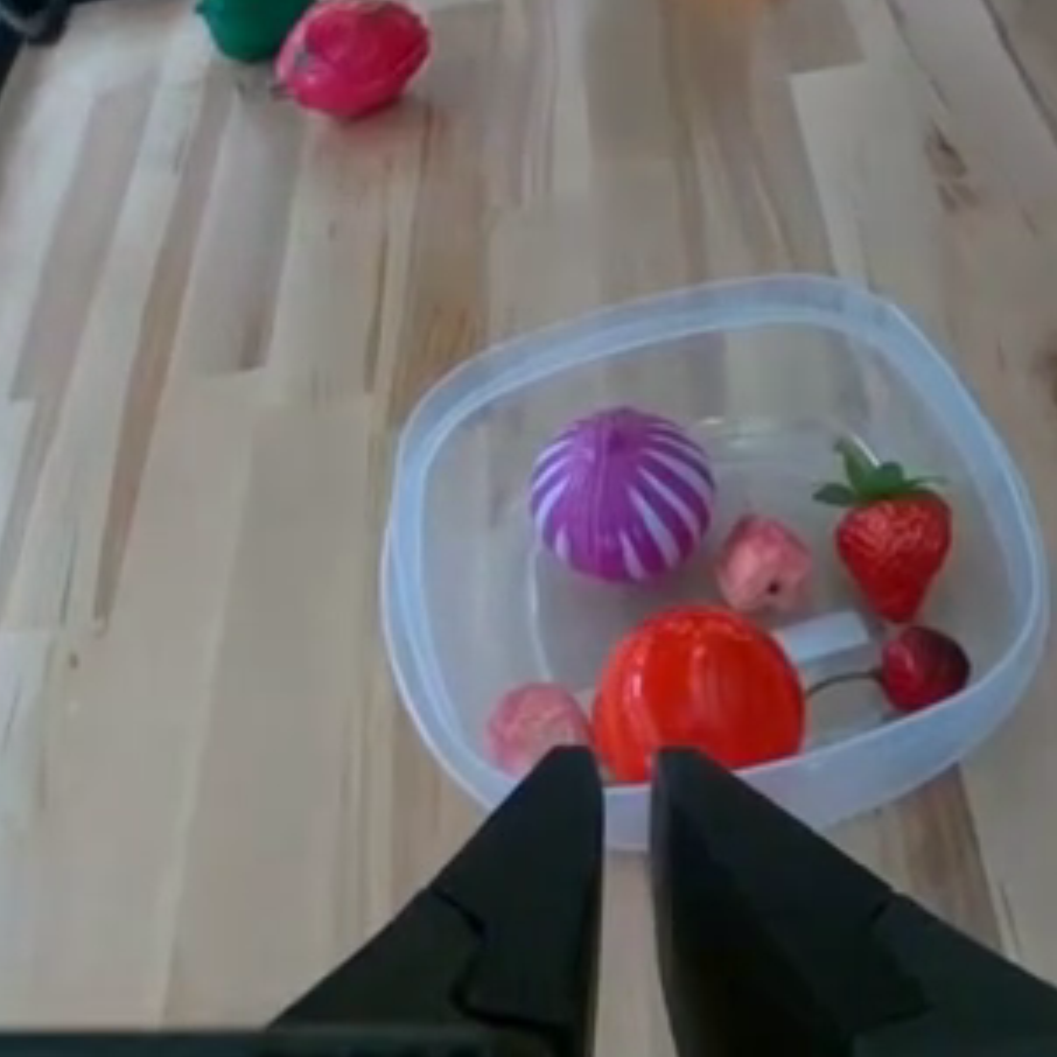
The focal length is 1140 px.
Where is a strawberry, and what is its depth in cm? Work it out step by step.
Position in the image: (894, 530)
Opposite edges: (854, 575), (906, 472)
Apparent size = sqrt((906 - 854)**2 + (575 - 472)**2) = 115 px
True size ~ 3.5 cm
Distance = focal length * true size / apparent size = 1140 * 3.5 / 115 = 34.7 cm
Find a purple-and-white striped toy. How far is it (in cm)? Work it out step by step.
Position in the image: (621, 474)
Opposite edges: (561, 556), (685, 432)
Apparent size = sqrt((685 - 561)**2 + (556 - 432)**2) = 175 px
True size ~ 5.3 cm
Distance = focal length * true size / apparent size = 1140 * 5.3 / 175 = 34.5 cm
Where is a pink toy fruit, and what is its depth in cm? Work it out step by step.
Position in the image: (761, 558)
Opposite edges: (719, 565), (810, 565)
Apparent size = 810 - 719 = 91 px
True size ~ 2.6 cm
Distance = focal length * true size / apparent size = 1140 * 2.6 / 91 = 32.6 cm
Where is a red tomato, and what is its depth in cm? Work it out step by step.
Position in the image: (698, 691)
Opposite edges: (595, 704), (796, 676)
Apparent size = sqrt((796 - 595)**2 + (704 - 676)**2) = 203 px
True size ~ 5.3 cm
Distance = focal length * true size / apparent size = 1140 * 5.3 / 203 = 29.8 cm
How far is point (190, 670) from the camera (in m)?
0.375
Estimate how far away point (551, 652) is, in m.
0.352
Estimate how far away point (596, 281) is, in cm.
44.4
